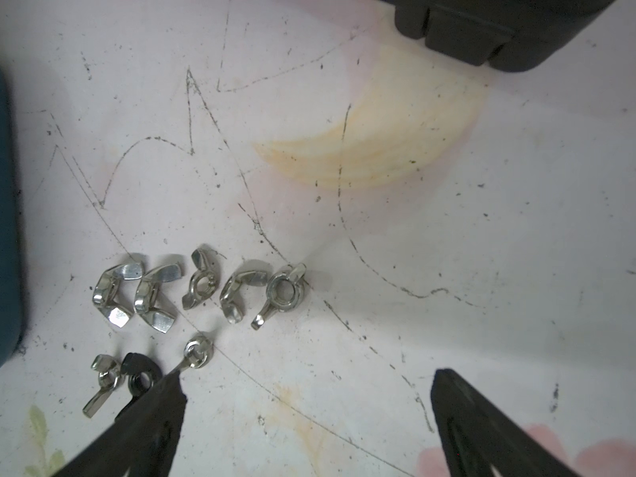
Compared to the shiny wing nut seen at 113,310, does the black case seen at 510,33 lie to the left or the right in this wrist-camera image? Right.
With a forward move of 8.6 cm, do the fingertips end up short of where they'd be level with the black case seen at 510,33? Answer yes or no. No.
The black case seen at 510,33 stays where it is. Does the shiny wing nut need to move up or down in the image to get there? Up.
